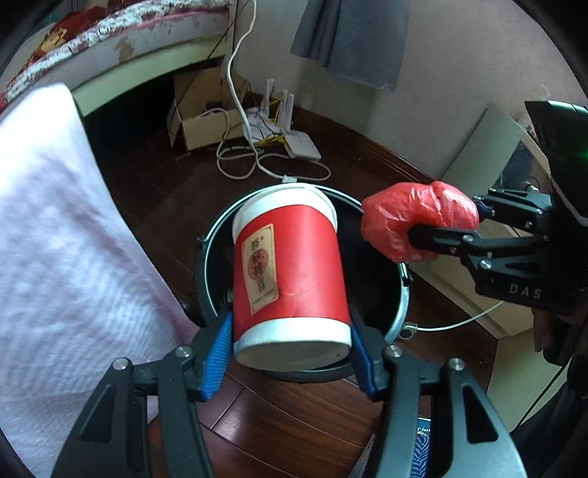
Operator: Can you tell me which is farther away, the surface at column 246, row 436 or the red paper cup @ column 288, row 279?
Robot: The surface at column 246, row 436, by depth.
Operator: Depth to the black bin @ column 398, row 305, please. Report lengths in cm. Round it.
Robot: Looks like 22 cm.
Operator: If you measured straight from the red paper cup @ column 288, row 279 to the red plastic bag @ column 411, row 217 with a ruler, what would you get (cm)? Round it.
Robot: Somewhere around 10 cm.
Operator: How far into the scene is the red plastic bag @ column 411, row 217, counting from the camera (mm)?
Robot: About 129 mm from the camera.
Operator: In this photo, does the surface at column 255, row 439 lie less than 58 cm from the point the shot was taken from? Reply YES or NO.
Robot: YES
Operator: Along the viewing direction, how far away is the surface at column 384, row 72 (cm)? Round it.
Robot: Its depth is about 36 cm.
